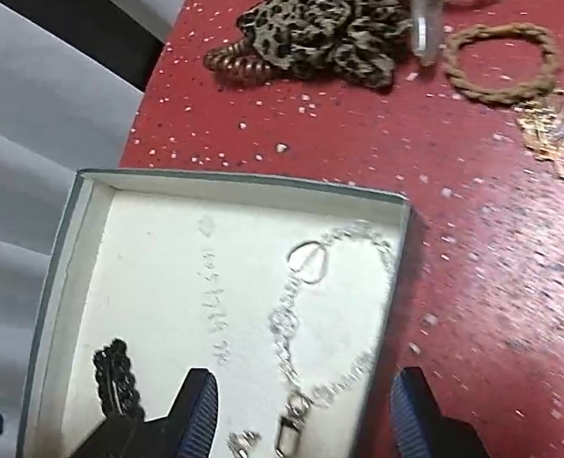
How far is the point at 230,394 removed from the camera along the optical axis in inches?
8.88

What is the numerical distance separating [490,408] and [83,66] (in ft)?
1.521

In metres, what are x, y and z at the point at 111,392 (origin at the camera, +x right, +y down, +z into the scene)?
(-0.100, 0.093, 0.253)

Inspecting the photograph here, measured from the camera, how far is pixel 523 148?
195 millimetres

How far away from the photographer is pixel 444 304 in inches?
7.65

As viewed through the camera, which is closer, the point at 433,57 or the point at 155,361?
the point at 433,57

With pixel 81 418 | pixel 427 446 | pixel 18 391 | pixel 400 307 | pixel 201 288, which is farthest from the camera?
pixel 18 391

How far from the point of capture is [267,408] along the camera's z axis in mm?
214

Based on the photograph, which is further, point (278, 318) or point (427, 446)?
point (278, 318)

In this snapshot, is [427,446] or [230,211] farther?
[230,211]

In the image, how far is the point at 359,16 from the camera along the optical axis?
0.223 meters

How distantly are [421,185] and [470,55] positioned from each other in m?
0.076

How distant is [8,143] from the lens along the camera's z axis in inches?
15.25

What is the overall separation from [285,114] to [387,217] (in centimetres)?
9.5

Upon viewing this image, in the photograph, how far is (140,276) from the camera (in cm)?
27.5

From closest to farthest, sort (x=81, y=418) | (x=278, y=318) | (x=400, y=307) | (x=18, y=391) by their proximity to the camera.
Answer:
(x=400, y=307), (x=278, y=318), (x=81, y=418), (x=18, y=391)

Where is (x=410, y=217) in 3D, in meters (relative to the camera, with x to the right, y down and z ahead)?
(0.049, -0.005, 0.178)

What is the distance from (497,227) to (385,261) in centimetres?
5.2

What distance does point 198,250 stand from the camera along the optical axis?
0.846 ft

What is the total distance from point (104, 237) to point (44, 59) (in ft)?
0.752

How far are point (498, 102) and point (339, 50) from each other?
3.30 inches

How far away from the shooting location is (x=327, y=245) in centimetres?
22.3

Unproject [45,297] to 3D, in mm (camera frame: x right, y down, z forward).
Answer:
(-149, 41, 273)
